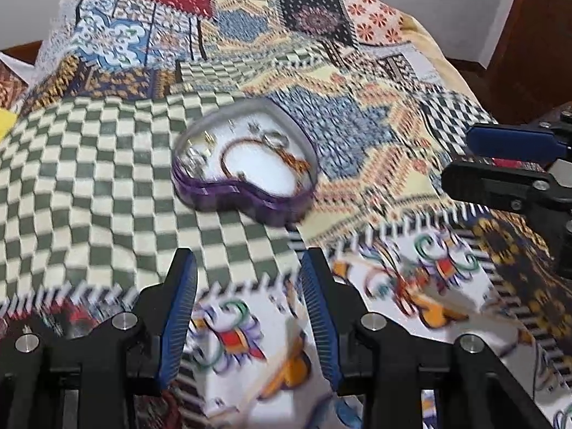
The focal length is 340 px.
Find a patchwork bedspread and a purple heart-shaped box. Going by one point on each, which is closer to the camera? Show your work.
Patchwork bedspread: pixel (72, 219), depth ≈ 19.5 cm
Purple heart-shaped box: pixel (217, 194), depth ≈ 22.4 cm
Compare the depths: 19.5 < 22.4
Answer: patchwork bedspread
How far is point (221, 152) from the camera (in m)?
0.240
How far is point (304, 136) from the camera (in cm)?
24.2
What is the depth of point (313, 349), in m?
0.149
